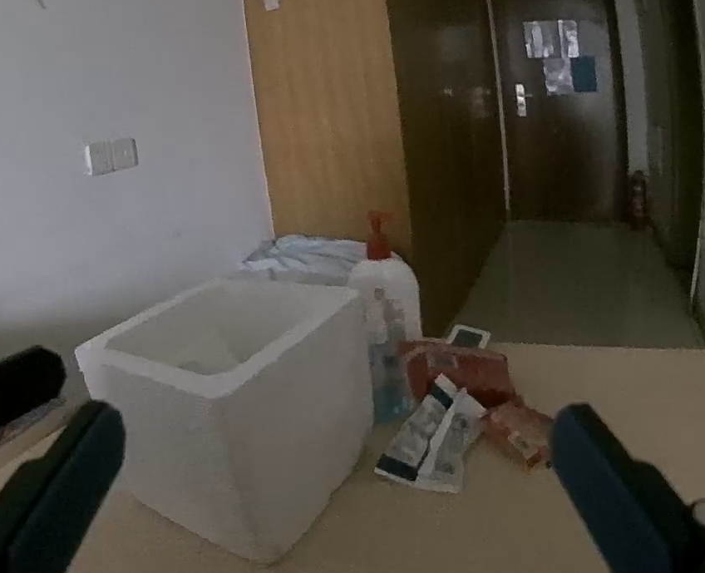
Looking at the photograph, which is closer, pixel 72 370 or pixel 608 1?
pixel 72 370

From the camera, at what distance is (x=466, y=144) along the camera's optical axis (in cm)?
267.1

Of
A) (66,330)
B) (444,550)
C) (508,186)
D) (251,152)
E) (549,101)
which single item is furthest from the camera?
(508,186)

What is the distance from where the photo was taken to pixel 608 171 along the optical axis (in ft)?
11.807

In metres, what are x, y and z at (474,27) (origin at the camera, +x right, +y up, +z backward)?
(0.804, 1.661, -2.937)

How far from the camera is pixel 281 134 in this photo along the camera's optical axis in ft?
6.287

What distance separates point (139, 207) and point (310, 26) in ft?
3.014

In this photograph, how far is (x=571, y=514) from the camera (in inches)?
13.81

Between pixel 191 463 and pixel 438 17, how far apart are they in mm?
2355

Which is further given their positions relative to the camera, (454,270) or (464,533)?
(454,270)

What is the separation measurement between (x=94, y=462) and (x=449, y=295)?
2.358m

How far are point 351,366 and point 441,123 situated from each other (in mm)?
1973

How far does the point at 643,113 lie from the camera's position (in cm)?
332.4

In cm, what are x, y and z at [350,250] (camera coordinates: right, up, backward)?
(-0.7, 12.8, -183.4)

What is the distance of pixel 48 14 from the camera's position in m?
1.034

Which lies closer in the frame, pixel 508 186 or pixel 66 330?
pixel 66 330

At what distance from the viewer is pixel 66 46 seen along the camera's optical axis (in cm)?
110.9

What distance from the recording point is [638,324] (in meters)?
2.141

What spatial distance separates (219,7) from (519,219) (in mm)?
3078

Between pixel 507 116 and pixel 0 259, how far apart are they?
3.702 metres

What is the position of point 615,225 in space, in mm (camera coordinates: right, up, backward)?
(2093, 457, -3650)

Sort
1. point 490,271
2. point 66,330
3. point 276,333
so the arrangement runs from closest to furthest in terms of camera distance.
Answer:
1. point 276,333
2. point 66,330
3. point 490,271

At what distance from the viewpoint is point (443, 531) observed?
36.1 cm
